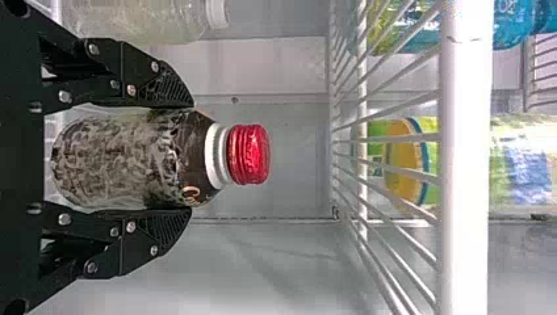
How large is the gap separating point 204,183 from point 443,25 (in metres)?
0.137

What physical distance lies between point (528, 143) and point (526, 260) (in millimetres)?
201

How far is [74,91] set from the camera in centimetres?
10.3

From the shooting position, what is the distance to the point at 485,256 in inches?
3.73

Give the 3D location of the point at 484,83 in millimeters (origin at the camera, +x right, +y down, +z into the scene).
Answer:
(65, -24, 92)

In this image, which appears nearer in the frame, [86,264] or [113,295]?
[86,264]

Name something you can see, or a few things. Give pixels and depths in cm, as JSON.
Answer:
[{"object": "red-capped bottle", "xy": [155, 159], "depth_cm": 16.1}]

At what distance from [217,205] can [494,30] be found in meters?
0.404

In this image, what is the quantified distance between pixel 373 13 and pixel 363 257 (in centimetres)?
21.5

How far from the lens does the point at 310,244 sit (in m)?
0.316

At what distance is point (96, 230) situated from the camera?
0.109 metres

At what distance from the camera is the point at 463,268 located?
3.71 inches

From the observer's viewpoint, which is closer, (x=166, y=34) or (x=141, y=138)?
(x=141, y=138)

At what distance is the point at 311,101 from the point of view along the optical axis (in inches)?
17.17

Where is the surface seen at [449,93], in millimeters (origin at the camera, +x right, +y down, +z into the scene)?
(55, -21, 93)

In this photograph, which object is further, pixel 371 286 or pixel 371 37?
pixel 371 37

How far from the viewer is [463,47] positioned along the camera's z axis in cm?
9.1

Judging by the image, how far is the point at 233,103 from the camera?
444mm
